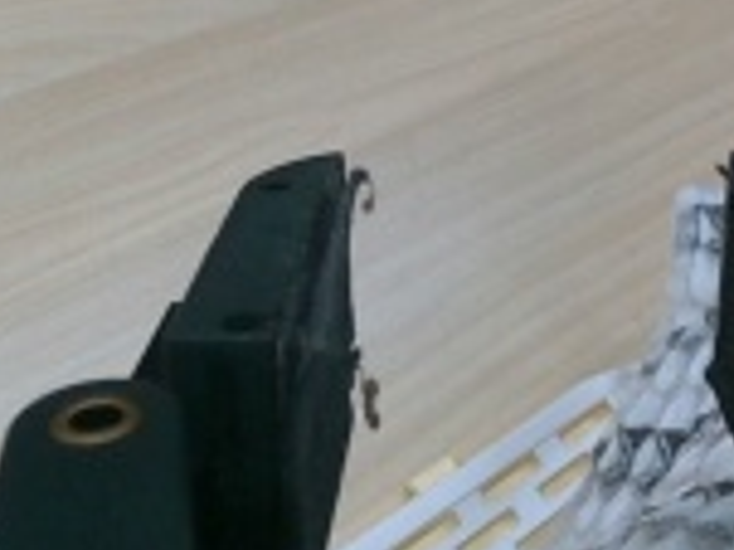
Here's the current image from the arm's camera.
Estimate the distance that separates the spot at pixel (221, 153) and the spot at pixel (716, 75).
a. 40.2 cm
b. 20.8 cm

b

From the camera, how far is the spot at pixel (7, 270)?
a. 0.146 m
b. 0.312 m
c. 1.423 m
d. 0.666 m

b

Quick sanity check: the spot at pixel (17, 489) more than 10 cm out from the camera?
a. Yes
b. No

b

